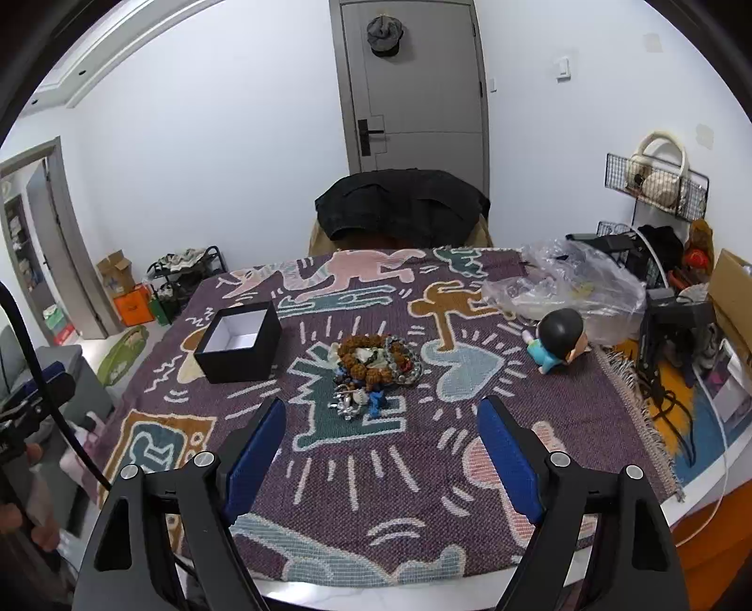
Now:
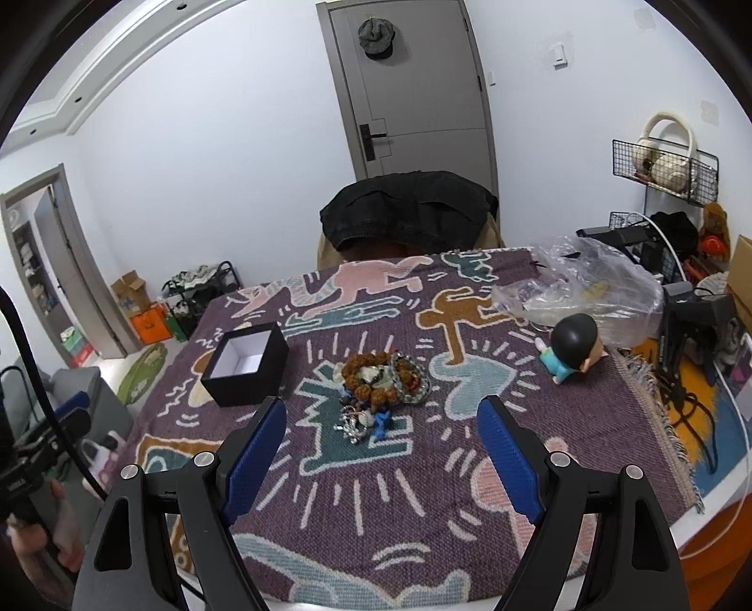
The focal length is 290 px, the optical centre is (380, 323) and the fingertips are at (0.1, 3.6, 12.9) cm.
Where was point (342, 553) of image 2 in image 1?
[337, 529]
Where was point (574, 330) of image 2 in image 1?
[561, 323]
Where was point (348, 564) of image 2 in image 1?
[342, 540]
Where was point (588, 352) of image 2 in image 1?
[573, 344]
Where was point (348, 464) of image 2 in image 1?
[342, 440]
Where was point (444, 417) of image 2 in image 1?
[436, 399]
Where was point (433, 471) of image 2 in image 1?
[426, 449]
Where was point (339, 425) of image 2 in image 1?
[333, 403]
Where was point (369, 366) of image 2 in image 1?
[363, 347]
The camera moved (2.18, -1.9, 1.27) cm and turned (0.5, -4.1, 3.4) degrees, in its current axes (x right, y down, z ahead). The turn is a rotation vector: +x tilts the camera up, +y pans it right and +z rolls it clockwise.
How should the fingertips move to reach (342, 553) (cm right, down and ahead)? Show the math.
Match in image 1: (337, 529)
Lens distortion: too large to triangulate
Depth ≈ 20.4 cm
Right of the camera ≈ -3.5 cm
Down from the camera ≈ 21.3 cm
Offset = (right, down, depth) − fingertips = (-3.5, 21.3, 20.4) − (0.1, 3.6, 12.9) = (-3.6, 17.7, 7.5) cm
Between the fingers? no
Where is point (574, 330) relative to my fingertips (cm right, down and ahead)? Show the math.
Match in image 1: (561, 323)
Lens distortion: too large to triangulate
Depth ≈ 26.8 cm
Right of the camera ≈ 21.4 cm
Down from the camera ≈ 0.7 cm
Offset = (right, down, depth) − fingertips = (21.4, 0.7, 26.8) − (0.1, 3.6, 12.9) = (21.3, -2.9, 13.9) cm
Between the fingers? no
